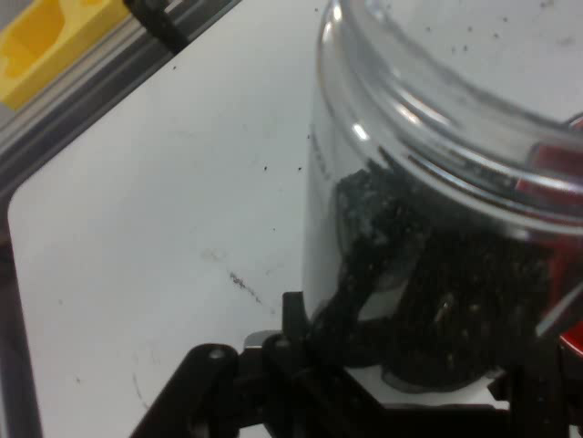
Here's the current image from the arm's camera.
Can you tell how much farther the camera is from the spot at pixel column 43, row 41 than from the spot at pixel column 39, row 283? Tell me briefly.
About 235 mm.
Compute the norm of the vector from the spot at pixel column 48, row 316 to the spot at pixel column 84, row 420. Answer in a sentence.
I get 111 mm.
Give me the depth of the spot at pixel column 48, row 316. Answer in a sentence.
The camera is 512 mm from the spot at pixel column 48, row 316.
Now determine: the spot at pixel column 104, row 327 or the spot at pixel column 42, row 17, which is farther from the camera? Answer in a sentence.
The more distant is the spot at pixel column 42, row 17.
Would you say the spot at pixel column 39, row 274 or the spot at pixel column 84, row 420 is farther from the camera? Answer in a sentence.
The spot at pixel column 39, row 274 is the farther one.
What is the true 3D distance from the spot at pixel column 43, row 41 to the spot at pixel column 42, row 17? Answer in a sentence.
I'd say 31 mm.
